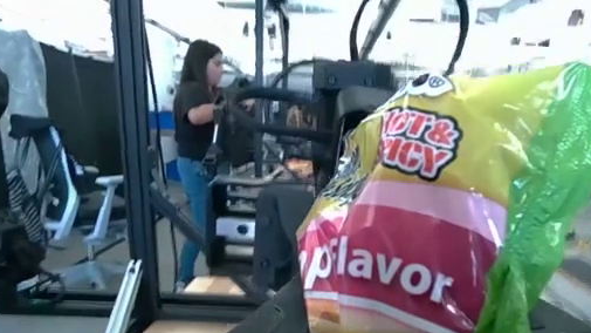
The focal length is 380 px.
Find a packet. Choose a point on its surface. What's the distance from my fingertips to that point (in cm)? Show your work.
Where the fingertips would meet: pixel (375, 273), depth ≈ 10.9 cm
Packet: pixel (475, 160), depth ≈ 7.2 cm
Ahead = object depth - fingertip depth = 7.2 - 10.9 = -3.7 cm
Right of the fingertips ≈ 1.5 cm
Down from the fingertips ≈ -2.8 cm
Total distance = √(ahead² + right² + down²) = √((-3.7)² + 1.5² + (-2.8)²) = 4.9 cm
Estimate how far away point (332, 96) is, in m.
0.283
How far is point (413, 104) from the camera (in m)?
0.079
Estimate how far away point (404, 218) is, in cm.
6.9
